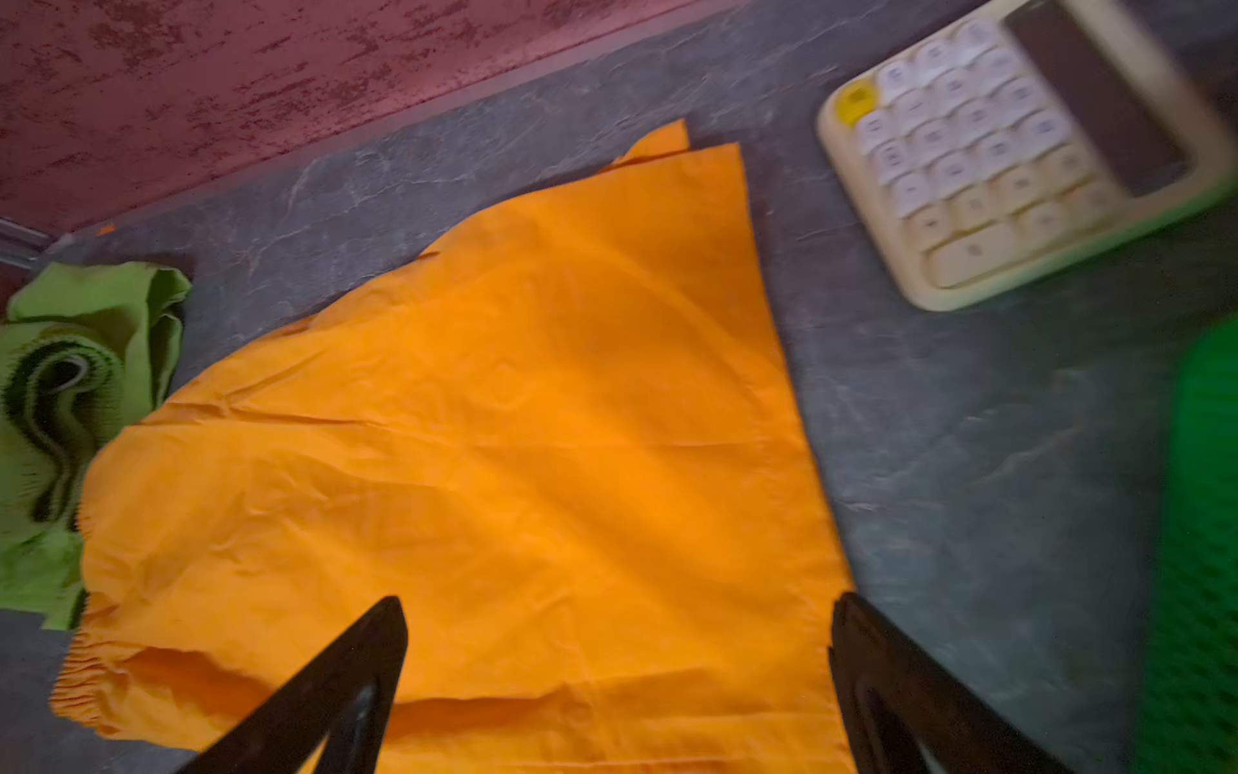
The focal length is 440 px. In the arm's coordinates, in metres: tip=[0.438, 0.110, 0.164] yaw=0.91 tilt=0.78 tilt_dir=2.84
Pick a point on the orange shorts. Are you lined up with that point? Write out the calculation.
Orange shorts: at (502, 435)
Spot straight below the gripper: (696, 550)
Error right in the image ≈ -0.115 m
Error up in the image ≈ 0.060 m
Image right, in the arm's axes = (cos(yaw), sin(yaw)) = (cos(0.91), sin(0.91)) = (0.614, 0.790)
Image up, in the arm's axes = (-sin(yaw), cos(yaw)) = (-0.790, 0.614)
Move = error right * image right + error up * image up = -0.115 * (0.614, 0.790) + 0.060 * (-0.790, 0.614) = (-0.118, -0.054) m
Goal = tip + move = (0.438, 0.110) + (-0.118, -0.054) = (0.320, 0.056) m
Distance to move = sqrt((-0.118)^2 + (-0.054)^2) = 0.130 m
Lined up (within 0.02 m)? 0.130 >= 0.02, so no
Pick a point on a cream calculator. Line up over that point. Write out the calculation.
Cream calculator: at (1006, 153)
Spot straight below the gripper: (696, 550)
Error right in the image ≈ 0.154 m
Error up in the image ≈ 0.167 m
Image right, in the arm's axes = (cos(yaw), sin(yaw)) = (cos(0.91), sin(0.91)) = (0.614, 0.790)
Image up, in the arm's axes = (-sin(yaw), cos(yaw)) = (-0.790, 0.614)
Move = error right * image right + error up * image up = 0.154 * (0.614, 0.790) + 0.167 * (-0.790, 0.614) = (-0.037, 0.224) m
Goal = tip + move = (0.438, 0.110) + (-0.037, 0.224) = (0.401, 0.334) m
Distance to move = sqrt((-0.037)^2 + 0.224^2) = 0.227 m
Lined up before the move (within 0.02 m)? 0.227 >= 0.02, so no
